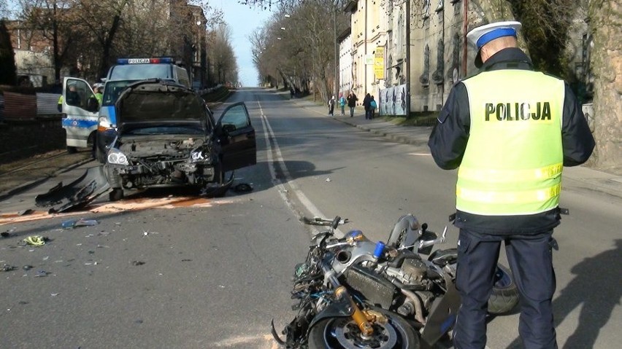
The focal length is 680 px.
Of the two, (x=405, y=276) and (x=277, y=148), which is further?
(x=277, y=148)

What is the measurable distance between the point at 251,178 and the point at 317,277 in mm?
9545

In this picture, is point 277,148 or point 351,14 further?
point 351,14

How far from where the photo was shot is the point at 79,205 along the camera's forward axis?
10250 millimetres

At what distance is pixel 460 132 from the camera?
10.8 feet

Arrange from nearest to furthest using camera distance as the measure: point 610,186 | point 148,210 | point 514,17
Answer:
point 148,210 < point 610,186 < point 514,17

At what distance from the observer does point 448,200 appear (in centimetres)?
1096

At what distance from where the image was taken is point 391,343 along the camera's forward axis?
393 centimetres

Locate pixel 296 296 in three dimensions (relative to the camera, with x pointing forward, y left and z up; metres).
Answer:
(4.76, 0.10, -0.86)

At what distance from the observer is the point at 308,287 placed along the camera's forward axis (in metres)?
4.65

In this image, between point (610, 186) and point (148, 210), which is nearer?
point (148, 210)

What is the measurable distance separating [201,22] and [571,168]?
100 ft

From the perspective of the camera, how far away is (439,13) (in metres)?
39.7

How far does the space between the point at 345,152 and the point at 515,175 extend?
668 inches

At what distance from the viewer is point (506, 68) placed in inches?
128

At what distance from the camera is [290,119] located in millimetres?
41438

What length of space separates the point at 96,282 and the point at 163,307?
110 centimetres

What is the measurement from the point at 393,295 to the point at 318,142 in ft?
65.2

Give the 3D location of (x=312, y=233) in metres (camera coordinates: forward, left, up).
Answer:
(8.21, -0.02, -0.71)

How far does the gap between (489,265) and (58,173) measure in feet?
46.2

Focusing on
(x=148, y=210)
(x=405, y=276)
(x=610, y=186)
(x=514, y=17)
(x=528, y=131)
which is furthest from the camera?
(x=514, y=17)

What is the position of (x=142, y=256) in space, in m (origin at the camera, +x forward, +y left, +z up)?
(7.23, 1.79, -0.88)

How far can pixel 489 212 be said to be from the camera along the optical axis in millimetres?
3250
